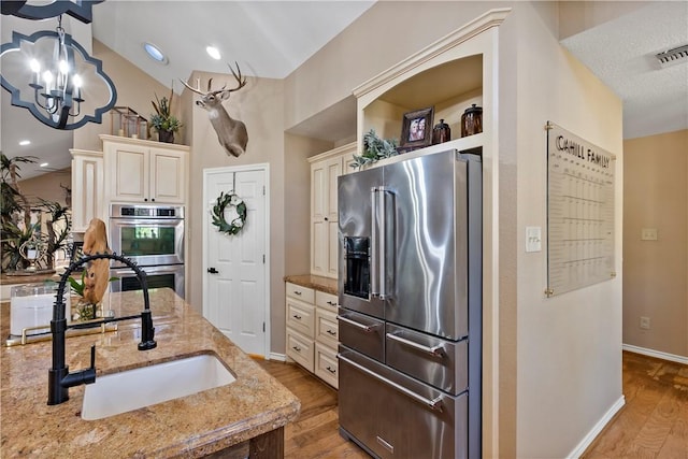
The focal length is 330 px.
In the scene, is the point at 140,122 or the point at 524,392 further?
the point at 140,122

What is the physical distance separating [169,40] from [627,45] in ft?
13.5

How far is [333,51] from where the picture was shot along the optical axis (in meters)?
2.78

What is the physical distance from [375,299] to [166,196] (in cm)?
315

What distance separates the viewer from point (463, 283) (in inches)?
61.2

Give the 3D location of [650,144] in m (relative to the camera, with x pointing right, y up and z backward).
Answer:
(3.29, 0.91, -3.51)

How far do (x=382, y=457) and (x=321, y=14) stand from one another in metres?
3.14

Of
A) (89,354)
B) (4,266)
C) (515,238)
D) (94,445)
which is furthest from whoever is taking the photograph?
(4,266)

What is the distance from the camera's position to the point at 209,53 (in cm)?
354

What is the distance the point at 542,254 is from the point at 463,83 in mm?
1129

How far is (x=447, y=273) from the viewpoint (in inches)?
60.7

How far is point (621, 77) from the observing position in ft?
7.25

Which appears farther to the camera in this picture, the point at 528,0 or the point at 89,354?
the point at 528,0

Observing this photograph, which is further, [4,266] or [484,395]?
[4,266]

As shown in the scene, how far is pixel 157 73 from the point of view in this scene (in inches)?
170

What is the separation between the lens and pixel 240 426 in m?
0.78

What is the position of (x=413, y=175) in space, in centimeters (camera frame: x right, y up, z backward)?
(36, 28, -170)

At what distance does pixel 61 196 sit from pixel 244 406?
5.86m

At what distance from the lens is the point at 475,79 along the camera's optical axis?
1961 millimetres

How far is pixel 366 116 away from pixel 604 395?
103 inches

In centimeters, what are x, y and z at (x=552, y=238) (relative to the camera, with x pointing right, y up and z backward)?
(113, -5, -179)

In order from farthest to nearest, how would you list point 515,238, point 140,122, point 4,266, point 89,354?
1. point 140,122
2. point 4,266
3. point 515,238
4. point 89,354

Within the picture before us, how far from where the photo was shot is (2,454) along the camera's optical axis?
0.68 meters
